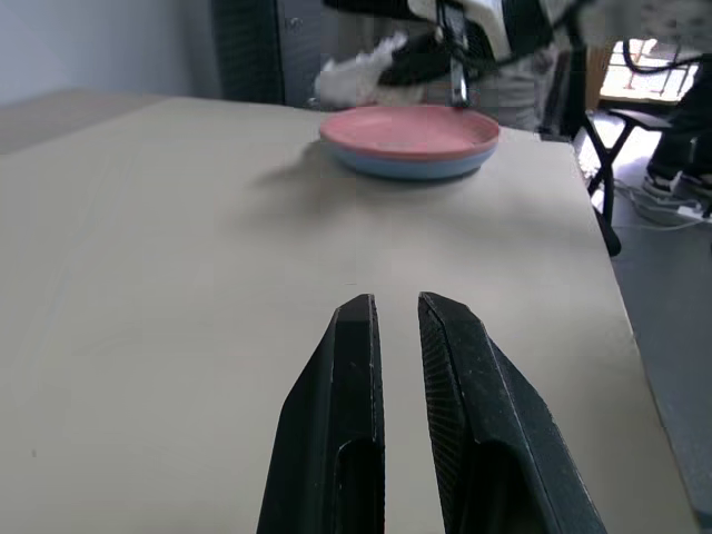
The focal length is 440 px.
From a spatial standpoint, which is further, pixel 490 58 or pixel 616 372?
pixel 490 58

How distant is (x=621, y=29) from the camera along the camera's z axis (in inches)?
12.28

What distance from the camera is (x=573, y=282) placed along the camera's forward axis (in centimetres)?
28.9

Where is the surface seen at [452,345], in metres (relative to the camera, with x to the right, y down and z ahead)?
(0.016, 0.013, 0.073)

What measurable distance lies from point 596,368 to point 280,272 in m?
0.193

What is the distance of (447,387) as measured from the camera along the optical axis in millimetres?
68

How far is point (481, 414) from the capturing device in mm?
61

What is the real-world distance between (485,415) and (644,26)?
0.363m

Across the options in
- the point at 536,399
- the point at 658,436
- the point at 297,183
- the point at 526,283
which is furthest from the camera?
the point at 297,183

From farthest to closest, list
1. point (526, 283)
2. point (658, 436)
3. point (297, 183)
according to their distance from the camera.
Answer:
point (297, 183)
point (526, 283)
point (658, 436)

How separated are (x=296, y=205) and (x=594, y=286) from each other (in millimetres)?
232

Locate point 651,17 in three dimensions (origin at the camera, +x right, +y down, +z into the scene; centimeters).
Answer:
(20.5, -17.5, 30.0)

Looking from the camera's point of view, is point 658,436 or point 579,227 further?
point 579,227

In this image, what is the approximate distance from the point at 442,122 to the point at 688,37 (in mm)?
250

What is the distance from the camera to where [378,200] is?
375 millimetres

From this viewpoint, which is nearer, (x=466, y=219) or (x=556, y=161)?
(x=466, y=219)

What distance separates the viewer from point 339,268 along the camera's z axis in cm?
29.2

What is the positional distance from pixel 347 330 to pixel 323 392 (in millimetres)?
14

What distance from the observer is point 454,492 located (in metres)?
0.064

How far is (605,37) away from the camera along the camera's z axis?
31.8 cm

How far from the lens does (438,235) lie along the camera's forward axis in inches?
13.02

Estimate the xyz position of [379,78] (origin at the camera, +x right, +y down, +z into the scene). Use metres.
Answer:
(0.020, -0.160, 0.368)

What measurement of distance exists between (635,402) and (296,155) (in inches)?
14.52
